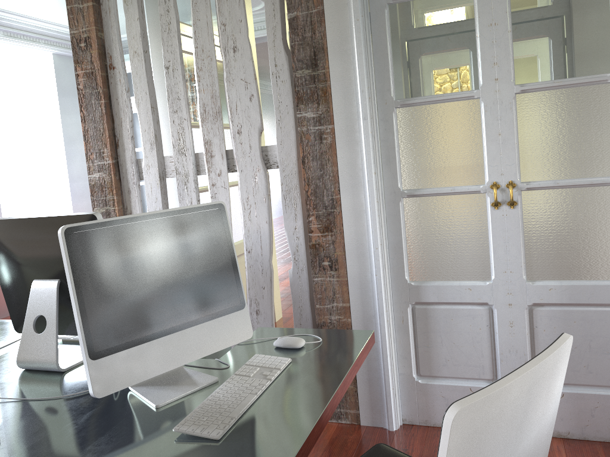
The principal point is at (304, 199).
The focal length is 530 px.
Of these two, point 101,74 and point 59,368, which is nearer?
point 59,368

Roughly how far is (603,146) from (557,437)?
1273 millimetres

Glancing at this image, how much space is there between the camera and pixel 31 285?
1.72 metres

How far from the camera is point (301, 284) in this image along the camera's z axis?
2641 millimetres

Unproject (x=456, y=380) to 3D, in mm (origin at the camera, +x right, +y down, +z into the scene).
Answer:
(701, 844, 2450)

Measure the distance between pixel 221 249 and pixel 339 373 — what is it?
483mm

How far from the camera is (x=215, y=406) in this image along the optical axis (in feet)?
4.18

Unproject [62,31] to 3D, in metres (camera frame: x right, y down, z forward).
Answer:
(-2.75, -1.90, 5.97)

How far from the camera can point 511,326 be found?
2.32 meters

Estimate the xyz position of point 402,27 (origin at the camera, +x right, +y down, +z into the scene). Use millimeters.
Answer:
(437, -766, 2354)

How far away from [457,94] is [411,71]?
9.1 inches

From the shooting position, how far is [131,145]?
289cm

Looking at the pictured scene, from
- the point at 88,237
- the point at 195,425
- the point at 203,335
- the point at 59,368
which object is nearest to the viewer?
the point at 195,425

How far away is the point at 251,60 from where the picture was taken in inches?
102

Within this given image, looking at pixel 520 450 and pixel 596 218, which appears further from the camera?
pixel 596 218

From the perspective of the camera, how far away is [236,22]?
2604 millimetres

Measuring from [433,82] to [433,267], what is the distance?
2.75 ft

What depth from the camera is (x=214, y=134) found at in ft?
8.90

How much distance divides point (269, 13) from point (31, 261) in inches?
61.2

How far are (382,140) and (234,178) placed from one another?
70.4 inches

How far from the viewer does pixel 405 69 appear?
2.37 m

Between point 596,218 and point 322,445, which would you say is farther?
point 322,445

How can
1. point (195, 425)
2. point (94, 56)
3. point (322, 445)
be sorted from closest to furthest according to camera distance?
1. point (195, 425)
2. point (322, 445)
3. point (94, 56)
